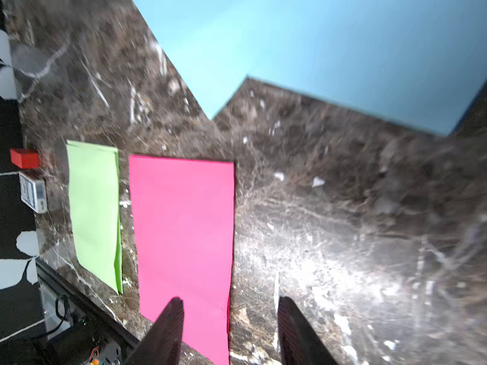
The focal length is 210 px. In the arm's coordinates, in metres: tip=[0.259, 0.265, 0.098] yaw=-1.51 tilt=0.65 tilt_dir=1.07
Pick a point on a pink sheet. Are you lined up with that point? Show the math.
Pink sheet: pixel (181, 192)
Spot straight below the gripper: (287, 242)
Gap right in the image ≈ -0.112 m
Gap up in the image ≈ 0.029 m
Image right, in the arm's axes = (cos(yaw), sin(yaw)) = (cos(-1.51), sin(-1.51)) = (0.061, -0.998)
Image up, in the arm's axes = (-sin(yaw), cos(yaw)) = (0.998, 0.061)
Move = gap right * image right + gap up * image up = -0.112 * (0.061, -0.998) + 0.029 * (0.998, 0.061) = (0.022, 0.114) m
Target = tip + move = (0.259, 0.265) + (0.022, 0.114) = (0.281, 0.379) m
Length of the move = sqrt(0.022^2 + 0.114^2) = 0.116 m
Lined up (within 0.02 m)? 0.116 >= 0.02, so no
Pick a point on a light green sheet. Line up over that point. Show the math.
Light green sheet: pixel (94, 195)
Spot straight below the gripper: (287, 242)
Gap right in the image ≈ -0.298 m
Gap up in the image ≈ 0.008 m
Image right, in the arm's axes = (cos(yaw), sin(yaw)) = (cos(-1.51), sin(-1.51)) = (0.061, -0.998)
Image up, in the arm's axes = (-sin(yaw), cos(yaw)) = (0.998, 0.061)
Move = gap right * image right + gap up * image up = -0.298 * (0.061, -0.998) + 0.008 * (0.998, 0.061) = (-0.010, 0.298) m
Target = tip + move = (0.259, 0.265) + (-0.010, 0.298) = (0.249, 0.563) m
Length of the move = sqrt((-0.010)^2 + 0.298^2) = 0.298 m
Lined up before the move (within 0.02 m)? 0.298 >= 0.02, so no
